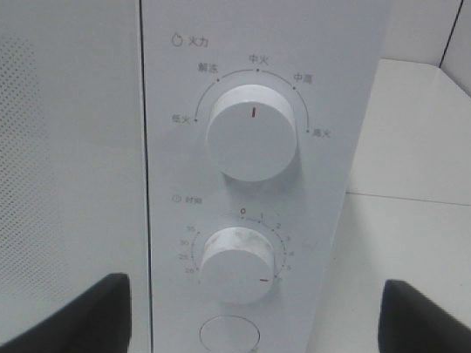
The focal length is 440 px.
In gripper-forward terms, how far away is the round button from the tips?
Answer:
0.107 m
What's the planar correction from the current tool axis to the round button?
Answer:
Left by 0.015 m, down by 0.096 m
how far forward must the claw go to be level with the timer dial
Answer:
0.077 m
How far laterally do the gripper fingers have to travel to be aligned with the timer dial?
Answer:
Left by 0.009 m
